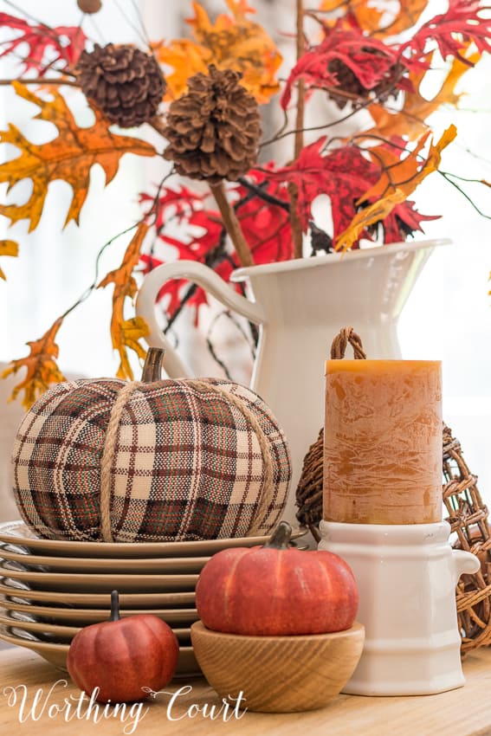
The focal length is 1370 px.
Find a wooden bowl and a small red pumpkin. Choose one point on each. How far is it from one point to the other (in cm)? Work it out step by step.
Wooden bowl: at (278, 666), depth ≈ 83.2 cm
Small red pumpkin: at (277, 590), depth ≈ 83.0 cm
Difference across the image ≈ 4.6 cm
Depth difference = 83.2 - 83.0 = 0.2 cm
Distance = sqrt(difference across the image^2 + depth difference^2) = sqrt(4.6^2 + 0.2^2) = 4.6 cm
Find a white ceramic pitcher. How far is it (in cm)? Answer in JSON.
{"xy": [302, 323], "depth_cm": 111.9}
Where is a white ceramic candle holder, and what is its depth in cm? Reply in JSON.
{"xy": [403, 604], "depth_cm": 90.5}
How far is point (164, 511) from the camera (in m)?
0.937
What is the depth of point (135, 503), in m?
0.934
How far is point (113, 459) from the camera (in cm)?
93.4
